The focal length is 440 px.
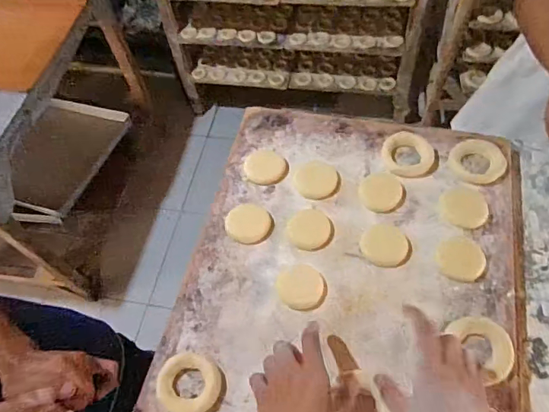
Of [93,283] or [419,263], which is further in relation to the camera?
[93,283]

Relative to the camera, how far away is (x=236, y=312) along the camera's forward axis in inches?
22.75

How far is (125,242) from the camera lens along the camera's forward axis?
1738 millimetres

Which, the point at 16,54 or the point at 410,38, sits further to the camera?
the point at 16,54

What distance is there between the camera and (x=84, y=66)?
155.2 centimetres

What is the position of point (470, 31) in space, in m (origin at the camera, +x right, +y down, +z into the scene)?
(0.648, -0.577, 1.447)

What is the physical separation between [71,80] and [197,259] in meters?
1.204

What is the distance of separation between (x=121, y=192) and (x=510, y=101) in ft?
4.564

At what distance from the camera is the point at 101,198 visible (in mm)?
1679

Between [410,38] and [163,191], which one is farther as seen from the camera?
[163,191]

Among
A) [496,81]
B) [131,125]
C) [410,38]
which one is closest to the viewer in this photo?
[496,81]

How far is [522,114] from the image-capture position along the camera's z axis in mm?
853

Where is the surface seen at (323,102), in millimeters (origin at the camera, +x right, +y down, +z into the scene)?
(218, -461, 1941)

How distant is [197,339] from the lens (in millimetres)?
564

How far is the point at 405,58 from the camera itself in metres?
1.639

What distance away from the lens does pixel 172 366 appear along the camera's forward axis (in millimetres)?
539

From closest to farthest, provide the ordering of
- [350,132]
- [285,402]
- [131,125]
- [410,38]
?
[285,402]
[350,132]
[410,38]
[131,125]

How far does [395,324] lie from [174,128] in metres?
1.541

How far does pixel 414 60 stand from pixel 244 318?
1.383 metres

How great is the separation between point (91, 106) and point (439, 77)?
1309mm

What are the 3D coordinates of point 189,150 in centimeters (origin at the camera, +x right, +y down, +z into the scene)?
(-37.0, -24.0, 190.7)

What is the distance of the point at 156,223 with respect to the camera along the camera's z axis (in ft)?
5.945

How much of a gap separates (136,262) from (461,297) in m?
1.438
